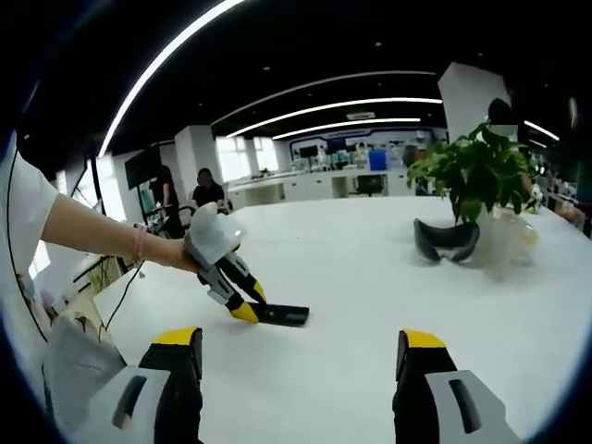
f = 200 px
Could you figure out which of the spot at pixel (x=230, y=124) and the spot at pixel (x=175, y=154) is farther away?
1) the spot at pixel (x=230, y=124)
2) the spot at pixel (x=175, y=154)
1
Does the spot at pixel (x=277, y=130) appear deeper in the image than the spot at pixel (x=340, y=364)?
1) Yes
2) No
1
Which of the spot at pixel (x=253, y=108) or the spot at pixel (x=458, y=216) is the shorter distance from the camera?
1) the spot at pixel (x=253, y=108)
2) the spot at pixel (x=458, y=216)
2
Work out how far the spot at pixel (x=171, y=198) is from the camera's viewpoint.
1) 1.35 m
2) 0.91 m
3) 2.01 m
3
